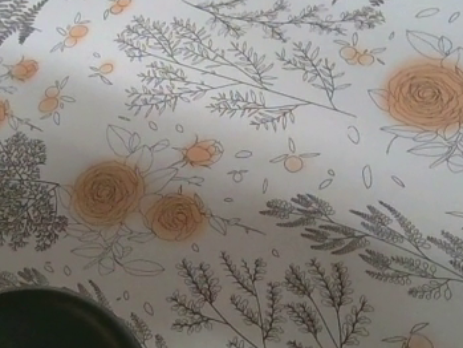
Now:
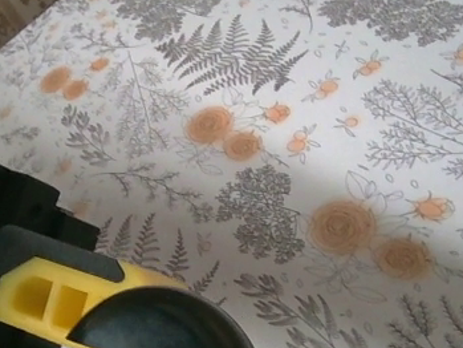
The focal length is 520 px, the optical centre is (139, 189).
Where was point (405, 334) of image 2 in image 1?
[188, 306]
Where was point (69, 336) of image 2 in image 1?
moved
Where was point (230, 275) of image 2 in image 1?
out of view
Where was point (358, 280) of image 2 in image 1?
[132, 253]
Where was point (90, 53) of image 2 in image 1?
out of view
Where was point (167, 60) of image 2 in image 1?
out of view
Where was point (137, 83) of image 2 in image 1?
out of view
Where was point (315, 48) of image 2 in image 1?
out of view
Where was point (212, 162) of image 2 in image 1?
out of view
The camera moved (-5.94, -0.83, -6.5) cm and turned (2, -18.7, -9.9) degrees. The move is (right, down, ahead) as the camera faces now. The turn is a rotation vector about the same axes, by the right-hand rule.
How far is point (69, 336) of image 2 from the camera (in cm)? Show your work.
Same point in image 1: it moved, so can't triangulate
Depth by eye ≈ 11.9 cm
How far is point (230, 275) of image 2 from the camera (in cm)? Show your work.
Same point in image 1: out of view, so can't triangulate
Depth by eye ≈ 34.9 cm
